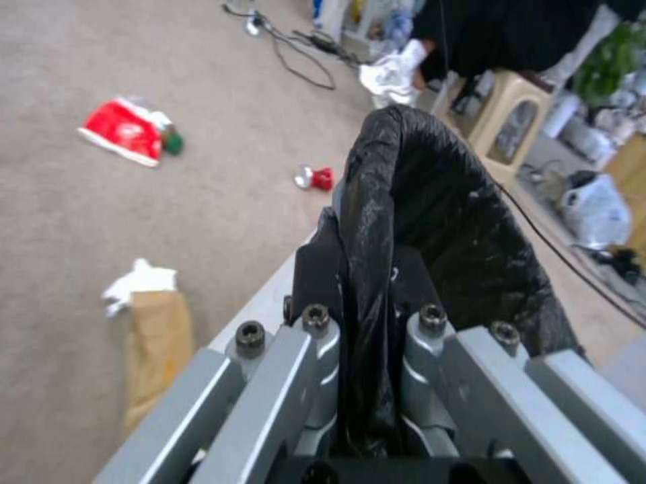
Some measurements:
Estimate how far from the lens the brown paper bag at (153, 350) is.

48.1 centimetres

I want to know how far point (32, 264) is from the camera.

53.0 centimetres

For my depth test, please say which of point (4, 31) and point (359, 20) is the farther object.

point (359, 20)

